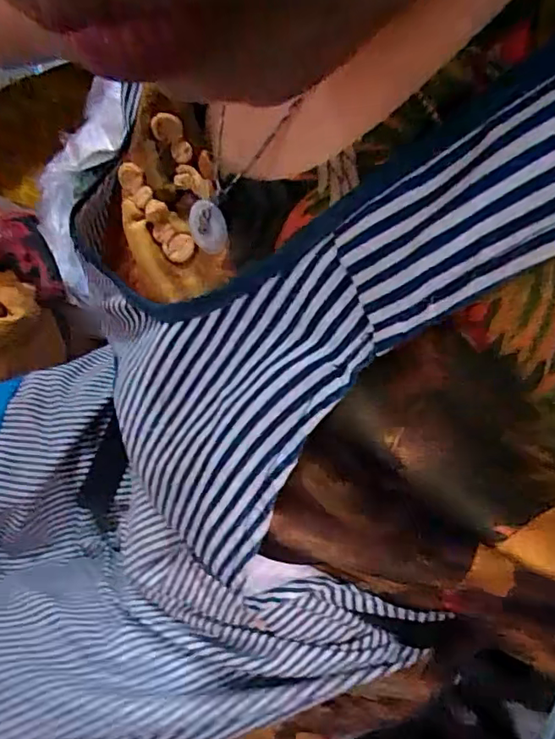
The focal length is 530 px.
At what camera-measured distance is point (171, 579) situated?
1.180ft

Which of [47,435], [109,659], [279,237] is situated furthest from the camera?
[47,435]

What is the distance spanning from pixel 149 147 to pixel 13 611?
36.9 centimetres

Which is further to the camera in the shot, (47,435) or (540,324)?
(47,435)

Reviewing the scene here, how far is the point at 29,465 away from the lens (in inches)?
18.53

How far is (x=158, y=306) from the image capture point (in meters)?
0.216

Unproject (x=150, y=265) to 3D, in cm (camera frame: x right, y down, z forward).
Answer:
(-5.3, -4.4, 22.2)

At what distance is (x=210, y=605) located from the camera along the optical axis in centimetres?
35.8

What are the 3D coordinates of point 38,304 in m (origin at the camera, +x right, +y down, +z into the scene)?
(-0.339, -0.092, 0.750)

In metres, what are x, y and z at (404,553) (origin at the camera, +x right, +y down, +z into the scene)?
(0.043, 0.062, 0.179)

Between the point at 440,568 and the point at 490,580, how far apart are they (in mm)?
16

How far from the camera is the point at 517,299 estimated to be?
0.380 ft

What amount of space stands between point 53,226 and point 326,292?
2.837 ft

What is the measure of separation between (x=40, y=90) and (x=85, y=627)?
4.118 feet

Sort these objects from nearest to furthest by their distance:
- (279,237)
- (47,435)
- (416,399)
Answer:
(416,399) < (279,237) < (47,435)

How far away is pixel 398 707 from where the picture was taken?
0.378 meters

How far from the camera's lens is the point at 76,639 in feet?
1.282

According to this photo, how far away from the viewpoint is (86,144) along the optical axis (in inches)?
35.52

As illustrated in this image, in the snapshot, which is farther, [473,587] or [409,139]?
[473,587]

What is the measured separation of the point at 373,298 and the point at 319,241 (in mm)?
25

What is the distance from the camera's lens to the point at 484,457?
130 mm

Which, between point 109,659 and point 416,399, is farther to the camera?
point 109,659
